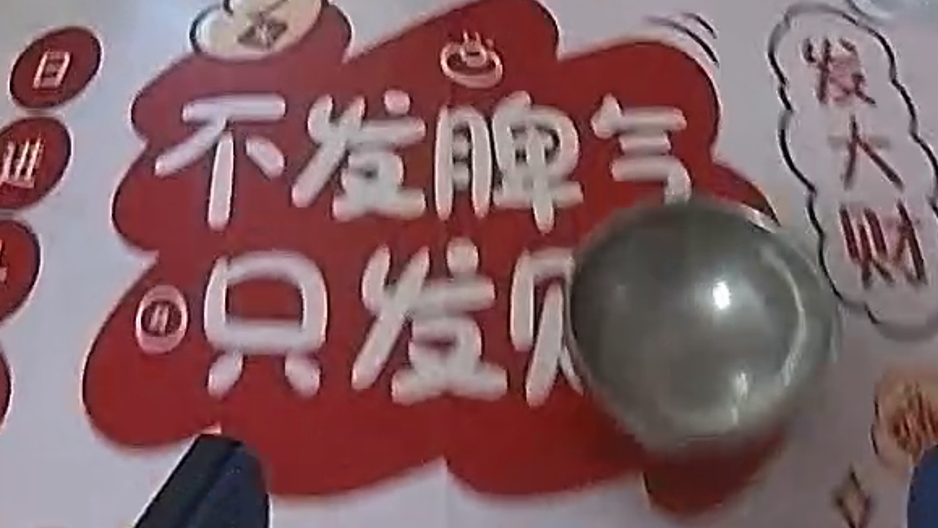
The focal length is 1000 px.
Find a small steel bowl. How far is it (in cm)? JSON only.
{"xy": [705, 318], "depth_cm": 41.6}
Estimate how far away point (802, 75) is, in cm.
55.4
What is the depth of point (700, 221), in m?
0.417
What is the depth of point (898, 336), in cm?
45.6
